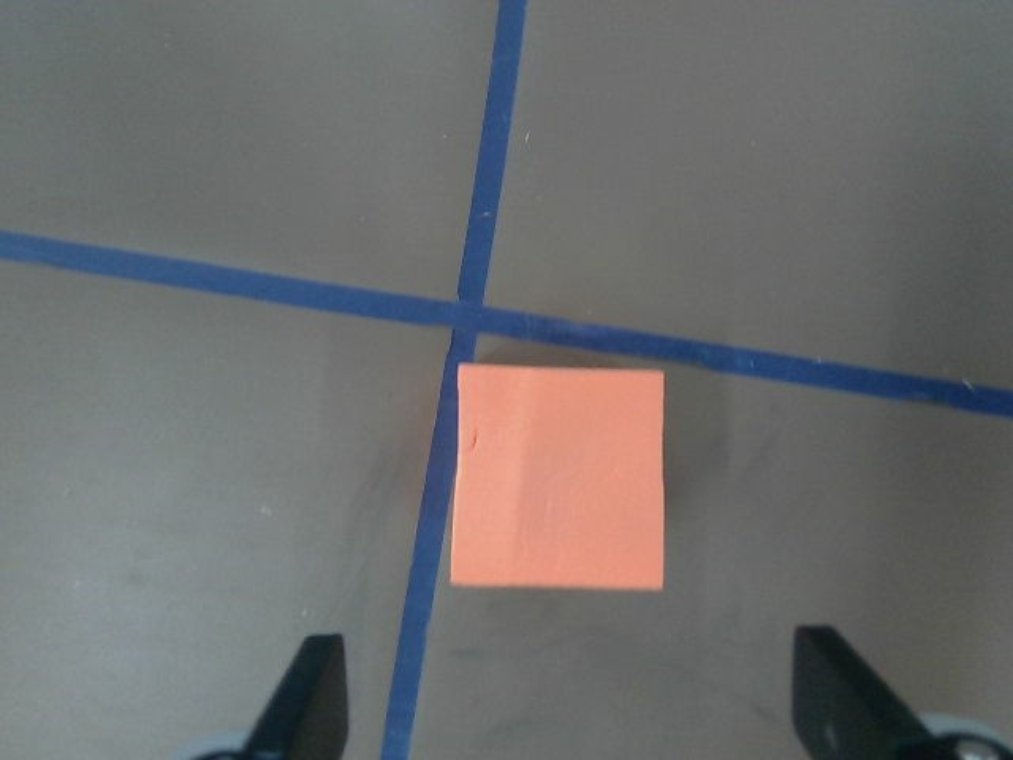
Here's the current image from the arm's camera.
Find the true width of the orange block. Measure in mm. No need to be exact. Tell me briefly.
Just about 57mm.
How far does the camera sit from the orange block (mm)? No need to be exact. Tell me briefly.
I'd estimate 206mm.
